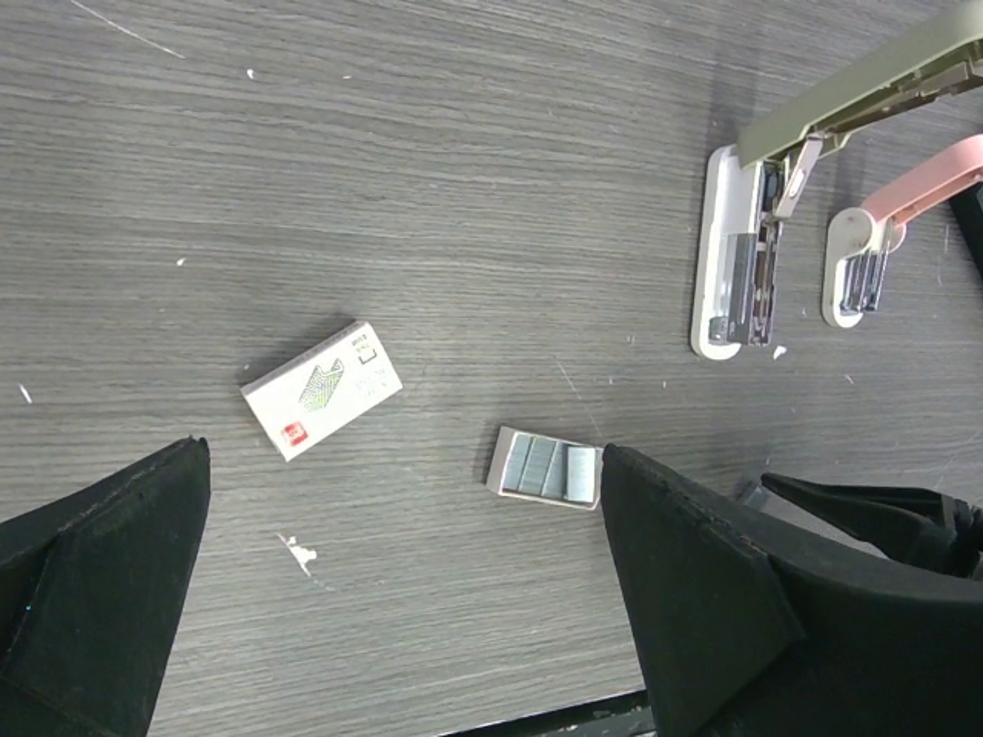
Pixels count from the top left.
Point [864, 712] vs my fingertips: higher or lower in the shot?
In the shot, point [864, 712] appears lower than the fingertips.
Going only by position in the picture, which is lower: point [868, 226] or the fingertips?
The fingertips are lower in the picture.
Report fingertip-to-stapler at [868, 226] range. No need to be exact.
My estimate: 13 in.
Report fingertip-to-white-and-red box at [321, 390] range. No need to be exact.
My estimate: 4 in.
